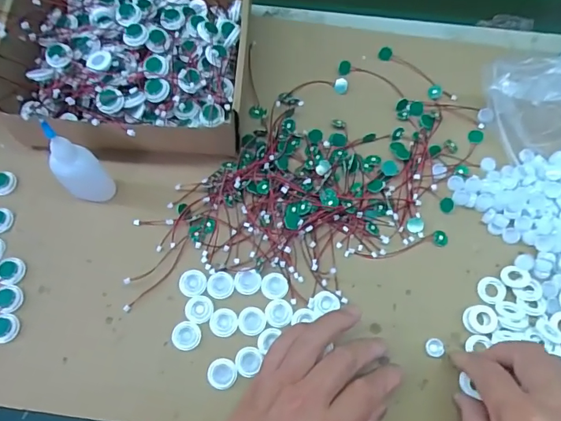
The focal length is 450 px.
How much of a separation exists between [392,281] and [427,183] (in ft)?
0.325

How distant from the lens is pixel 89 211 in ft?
1.334

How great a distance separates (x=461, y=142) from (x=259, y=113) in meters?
0.200

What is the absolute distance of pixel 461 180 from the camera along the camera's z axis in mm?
427

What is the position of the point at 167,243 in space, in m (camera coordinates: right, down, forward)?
(-0.098, 0.029, 0.396)

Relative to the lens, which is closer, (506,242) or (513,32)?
(506,242)

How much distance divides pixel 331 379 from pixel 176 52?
31.7 cm

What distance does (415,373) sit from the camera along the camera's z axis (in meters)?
0.364

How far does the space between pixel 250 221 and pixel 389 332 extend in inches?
5.99

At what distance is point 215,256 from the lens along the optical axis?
1.295 feet

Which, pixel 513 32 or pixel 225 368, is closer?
pixel 225 368

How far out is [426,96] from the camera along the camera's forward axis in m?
0.465

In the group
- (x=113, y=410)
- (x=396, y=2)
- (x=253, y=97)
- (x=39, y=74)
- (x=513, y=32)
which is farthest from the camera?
(x=396, y=2)

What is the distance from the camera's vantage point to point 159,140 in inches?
16.84

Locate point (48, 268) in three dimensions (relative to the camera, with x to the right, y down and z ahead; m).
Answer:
(-0.198, 0.050, 0.388)

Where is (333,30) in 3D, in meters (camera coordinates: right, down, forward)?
(0.058, -0.195, 0.498)

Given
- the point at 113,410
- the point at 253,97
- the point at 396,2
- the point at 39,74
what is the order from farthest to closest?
the point at 396,2 > the point at 253,97 > the point at 39,74 > the point at 113,410

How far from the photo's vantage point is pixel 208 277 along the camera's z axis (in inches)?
15.27

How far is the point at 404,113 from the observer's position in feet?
1.490

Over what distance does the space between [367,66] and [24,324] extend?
400mm

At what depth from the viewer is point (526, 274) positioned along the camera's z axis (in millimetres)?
390

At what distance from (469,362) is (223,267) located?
0.679ft

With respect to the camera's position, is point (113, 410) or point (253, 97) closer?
point (113, 410)
